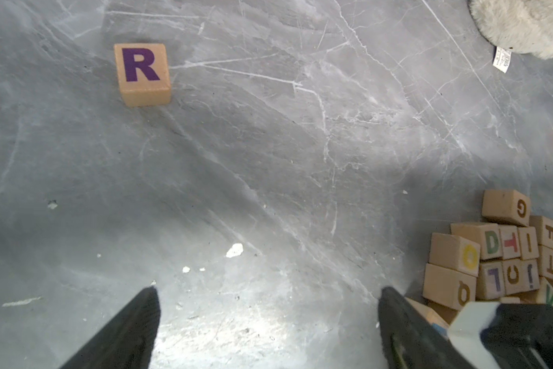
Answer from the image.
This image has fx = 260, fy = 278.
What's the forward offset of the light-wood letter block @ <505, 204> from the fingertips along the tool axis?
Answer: Still 165 millimetres.
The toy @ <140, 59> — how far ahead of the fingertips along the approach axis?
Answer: Close to 107 millimetres.
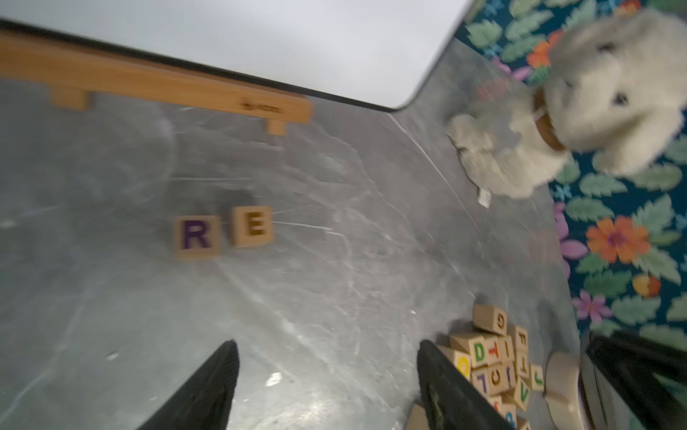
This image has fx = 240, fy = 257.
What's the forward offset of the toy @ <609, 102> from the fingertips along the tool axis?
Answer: Still 207 millimetres.
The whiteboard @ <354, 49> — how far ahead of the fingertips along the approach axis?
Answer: Close to 183 millimetres.
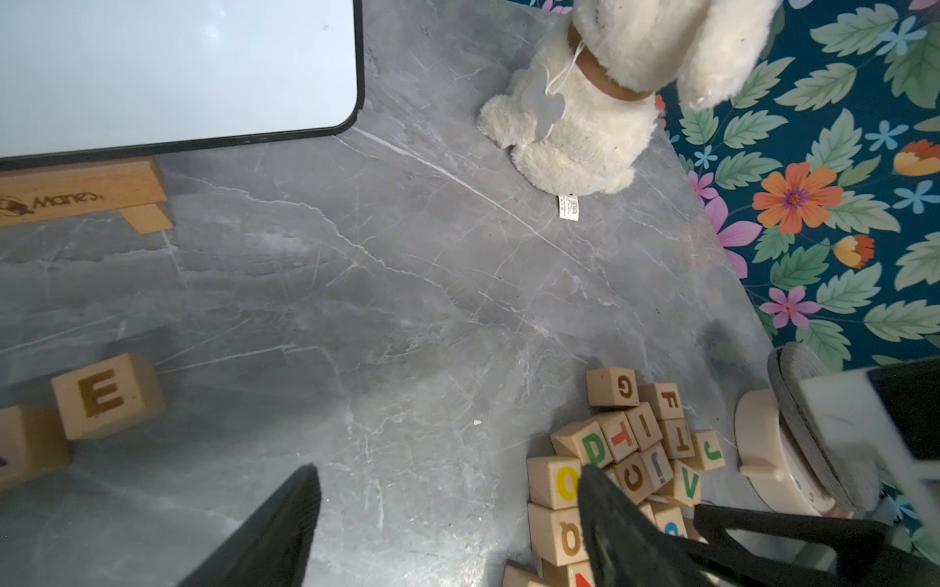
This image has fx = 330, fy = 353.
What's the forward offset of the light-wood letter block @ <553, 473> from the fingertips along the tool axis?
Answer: Still 93 millimetres.
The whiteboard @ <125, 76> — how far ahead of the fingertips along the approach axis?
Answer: Close to 125 millimetres.
